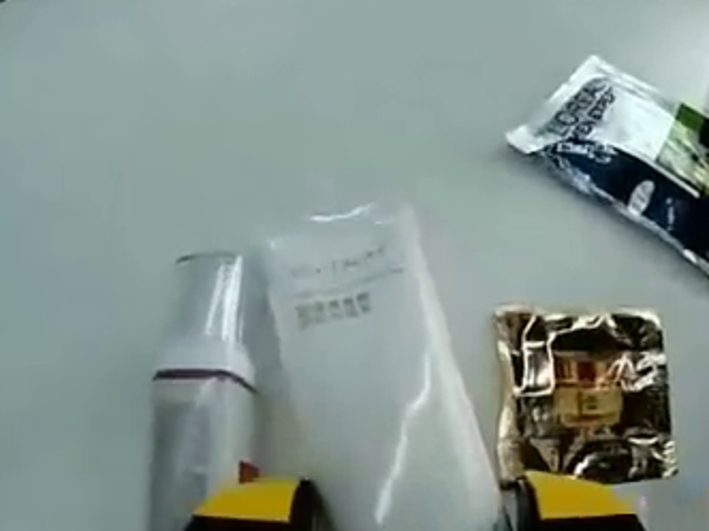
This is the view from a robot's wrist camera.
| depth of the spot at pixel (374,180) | 19 centimeters. |
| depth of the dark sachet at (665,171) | 18 centimeters. |
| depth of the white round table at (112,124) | 23 centimeters. |
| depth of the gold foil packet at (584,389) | 13 centimeters. |
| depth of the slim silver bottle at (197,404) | 11 centimeters. |
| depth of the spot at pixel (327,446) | 11 centimeters. |
